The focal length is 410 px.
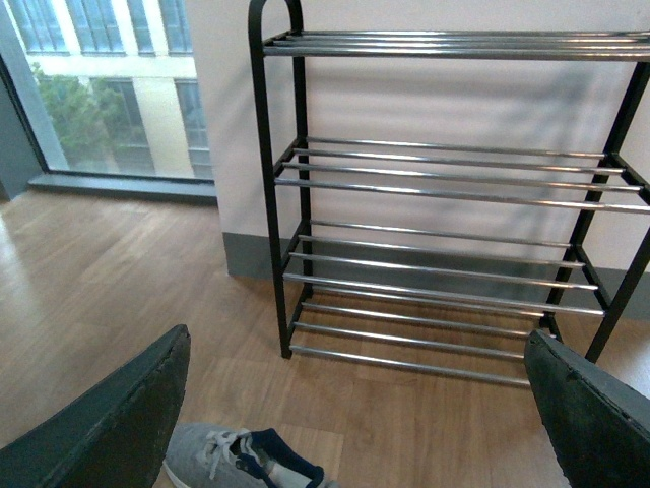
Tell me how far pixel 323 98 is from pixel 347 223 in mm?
248

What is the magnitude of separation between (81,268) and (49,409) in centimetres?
43.6

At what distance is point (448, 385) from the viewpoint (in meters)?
0.695

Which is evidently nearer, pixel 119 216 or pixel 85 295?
pixel 85 295

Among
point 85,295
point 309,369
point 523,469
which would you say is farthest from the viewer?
point 85,295

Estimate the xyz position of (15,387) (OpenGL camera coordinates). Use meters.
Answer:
(-0.551, -0.247, -0.713)

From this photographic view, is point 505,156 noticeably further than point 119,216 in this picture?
No

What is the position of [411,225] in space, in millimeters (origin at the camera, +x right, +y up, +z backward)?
(173, 47, -812)

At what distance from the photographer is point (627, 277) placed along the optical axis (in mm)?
538

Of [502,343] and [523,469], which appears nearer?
[523,469]

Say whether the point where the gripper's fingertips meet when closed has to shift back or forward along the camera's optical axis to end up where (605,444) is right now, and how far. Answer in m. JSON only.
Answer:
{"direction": "back", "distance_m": 0.027}

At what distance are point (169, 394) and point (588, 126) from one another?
0.741 meters

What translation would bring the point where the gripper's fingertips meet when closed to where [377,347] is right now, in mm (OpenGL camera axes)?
(91, -165, -671)

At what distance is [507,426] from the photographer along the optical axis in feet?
2.076

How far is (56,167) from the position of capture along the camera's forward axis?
1.532 m

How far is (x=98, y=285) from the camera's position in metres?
0.958

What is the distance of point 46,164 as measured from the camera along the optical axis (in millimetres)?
1528

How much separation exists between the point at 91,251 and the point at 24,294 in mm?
197

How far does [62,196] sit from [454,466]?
1452 millimetres

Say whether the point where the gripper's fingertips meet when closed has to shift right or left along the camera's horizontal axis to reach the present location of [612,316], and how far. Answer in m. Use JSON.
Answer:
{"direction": "right", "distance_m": 0.410}

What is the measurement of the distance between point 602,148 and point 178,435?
78.9 centimetres

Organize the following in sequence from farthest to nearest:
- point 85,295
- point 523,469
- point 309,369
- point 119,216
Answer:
point 119,216 > point 85,295 > point 309,369 > point 523,469

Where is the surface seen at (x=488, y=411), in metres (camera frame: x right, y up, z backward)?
(0.265, -0.265, -0.655)

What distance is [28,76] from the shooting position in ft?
4.479

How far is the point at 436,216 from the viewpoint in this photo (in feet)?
2.582

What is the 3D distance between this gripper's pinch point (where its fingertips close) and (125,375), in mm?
52

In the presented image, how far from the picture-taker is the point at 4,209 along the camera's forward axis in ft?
4.299
